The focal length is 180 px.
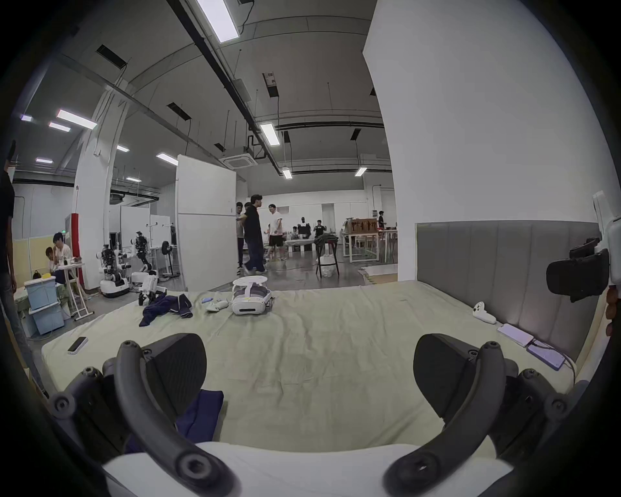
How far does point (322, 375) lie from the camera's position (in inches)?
15.46

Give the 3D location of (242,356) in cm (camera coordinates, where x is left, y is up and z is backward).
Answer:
(20.5, -32.4, -47.0)

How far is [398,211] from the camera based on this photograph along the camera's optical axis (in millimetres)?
1481

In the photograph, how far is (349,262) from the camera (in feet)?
14.433

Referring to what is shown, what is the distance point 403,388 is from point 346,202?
24.004 feet

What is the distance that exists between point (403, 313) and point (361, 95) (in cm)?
645.7

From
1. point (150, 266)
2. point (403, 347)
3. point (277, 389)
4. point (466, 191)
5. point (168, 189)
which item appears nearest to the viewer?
point (277, 389)

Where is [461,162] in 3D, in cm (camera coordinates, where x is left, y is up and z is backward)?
(-72.9, 41.9, -62.7)

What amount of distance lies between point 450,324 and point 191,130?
810.8 cm

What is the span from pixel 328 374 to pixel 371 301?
1.718 ft

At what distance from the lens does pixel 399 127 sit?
3.847ft

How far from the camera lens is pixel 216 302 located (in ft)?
2.949

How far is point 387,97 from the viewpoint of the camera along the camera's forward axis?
3.971 feet

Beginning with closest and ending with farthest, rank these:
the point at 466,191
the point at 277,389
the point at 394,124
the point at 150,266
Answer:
the point at 277,389, the point at 466,191, the point at 394,124, the point at 150,266

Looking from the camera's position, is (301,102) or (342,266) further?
(301,102)

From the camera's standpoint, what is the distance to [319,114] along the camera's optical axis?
16.715 ft

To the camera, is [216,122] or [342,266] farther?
[216,122]

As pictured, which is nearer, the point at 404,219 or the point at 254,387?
the point at 254,387

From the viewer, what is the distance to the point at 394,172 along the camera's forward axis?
145.6 centimetres

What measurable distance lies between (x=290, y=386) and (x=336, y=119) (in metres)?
6.820

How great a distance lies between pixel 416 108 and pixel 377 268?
9.904ft

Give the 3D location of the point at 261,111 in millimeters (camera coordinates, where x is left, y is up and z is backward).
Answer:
(1656, 4638, -4913)

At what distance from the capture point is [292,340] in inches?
22.22
